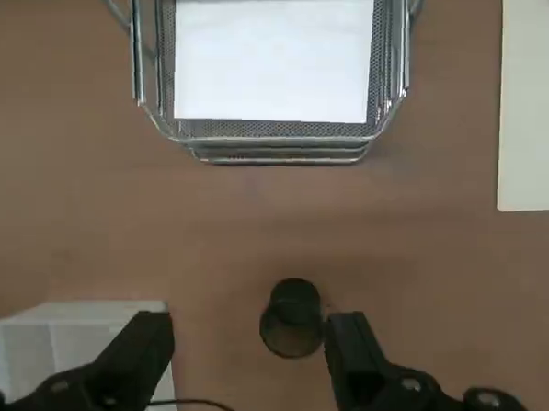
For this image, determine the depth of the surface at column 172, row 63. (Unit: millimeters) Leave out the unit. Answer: 414
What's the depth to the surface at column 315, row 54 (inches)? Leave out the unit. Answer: 14.9
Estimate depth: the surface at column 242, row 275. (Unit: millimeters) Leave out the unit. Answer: 580
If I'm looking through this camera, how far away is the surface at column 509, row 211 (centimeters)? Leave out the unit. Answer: 52.9
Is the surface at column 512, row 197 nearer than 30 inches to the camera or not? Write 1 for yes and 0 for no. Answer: 1
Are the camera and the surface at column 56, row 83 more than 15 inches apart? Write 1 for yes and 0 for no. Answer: 1
